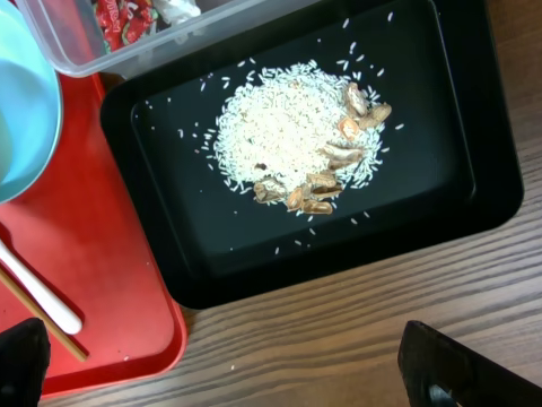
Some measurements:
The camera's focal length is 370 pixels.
How much farther forward along the tool axis is the white fork at (25, 277) than the fingertips? (in millimeters) 212 mm
How far to go forward till I'm level with the food scraps at (300, 140)? (in millimeters) 212 mm
How much should the claw move across and up or down to aim at the wrapper at (127, 17)? (in millimeters) 69 mm left, then 83 mm up
Camera-to-wrapper at (127, 17) range? (in millimeters) 255 mm
What's the forward offset of the black tray at (475, 170) from the fingertips along the tool axis? (in millimeters) 196 mm
